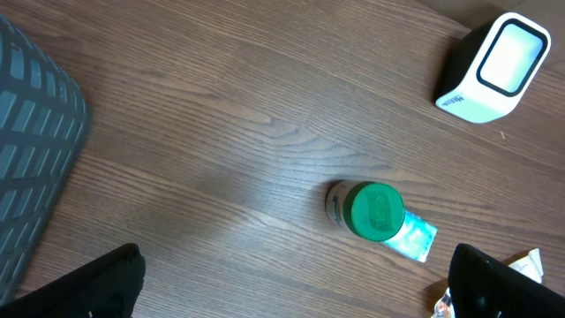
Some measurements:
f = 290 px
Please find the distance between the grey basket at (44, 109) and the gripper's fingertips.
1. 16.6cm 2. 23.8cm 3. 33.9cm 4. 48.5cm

2

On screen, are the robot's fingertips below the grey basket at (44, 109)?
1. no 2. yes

2

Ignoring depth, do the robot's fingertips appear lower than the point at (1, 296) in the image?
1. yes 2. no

2

